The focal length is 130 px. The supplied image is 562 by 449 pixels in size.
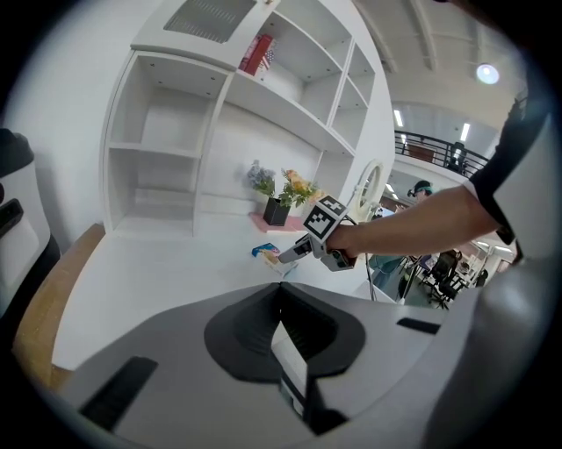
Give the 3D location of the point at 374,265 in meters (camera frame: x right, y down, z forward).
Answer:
(1.093, 0.505, 1.277)

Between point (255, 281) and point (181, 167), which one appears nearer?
point (255, 281)

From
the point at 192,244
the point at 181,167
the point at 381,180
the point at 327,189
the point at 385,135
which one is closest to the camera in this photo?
the point at 192,244

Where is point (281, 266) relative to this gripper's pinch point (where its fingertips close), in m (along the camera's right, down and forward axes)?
(0.000, 0.083, 0.278)

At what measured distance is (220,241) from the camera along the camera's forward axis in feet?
1.390

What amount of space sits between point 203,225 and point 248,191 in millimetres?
300

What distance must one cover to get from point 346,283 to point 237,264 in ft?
1.254

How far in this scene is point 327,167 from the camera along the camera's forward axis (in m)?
0.788

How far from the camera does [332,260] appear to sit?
0.919 feet

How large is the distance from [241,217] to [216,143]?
1.203 feet

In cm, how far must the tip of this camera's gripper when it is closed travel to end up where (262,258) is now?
30.8

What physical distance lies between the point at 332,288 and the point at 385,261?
1310 millimetres

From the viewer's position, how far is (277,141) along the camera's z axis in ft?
2.072

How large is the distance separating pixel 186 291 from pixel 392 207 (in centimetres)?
594.0

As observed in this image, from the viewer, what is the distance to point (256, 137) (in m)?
0.570

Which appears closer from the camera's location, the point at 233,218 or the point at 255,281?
the point at 255,281

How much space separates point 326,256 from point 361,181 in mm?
1352

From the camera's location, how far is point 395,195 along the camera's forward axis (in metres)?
3.963

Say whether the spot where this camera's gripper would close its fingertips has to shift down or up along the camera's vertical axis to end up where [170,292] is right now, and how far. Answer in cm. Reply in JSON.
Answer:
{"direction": "down", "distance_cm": 9.0}

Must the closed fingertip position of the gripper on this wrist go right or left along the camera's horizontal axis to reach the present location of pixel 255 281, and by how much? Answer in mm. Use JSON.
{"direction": "left", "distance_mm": 66}

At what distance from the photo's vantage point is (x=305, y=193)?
510mm

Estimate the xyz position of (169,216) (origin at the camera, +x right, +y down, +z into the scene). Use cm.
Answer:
(-41.4, -1.9, 42.1)

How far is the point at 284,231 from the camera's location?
0.641 meters

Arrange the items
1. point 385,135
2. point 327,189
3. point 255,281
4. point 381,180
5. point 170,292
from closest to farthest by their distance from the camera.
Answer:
1. point 170,292
2. point 255,281
3. point 327,189
4. point 385,135
5. point 381,180

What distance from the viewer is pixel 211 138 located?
0.298 meters

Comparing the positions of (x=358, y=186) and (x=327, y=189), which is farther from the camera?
(x=358, y=186)

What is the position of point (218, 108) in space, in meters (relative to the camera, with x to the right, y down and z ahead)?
(-0.157, -0.295, 0.264)
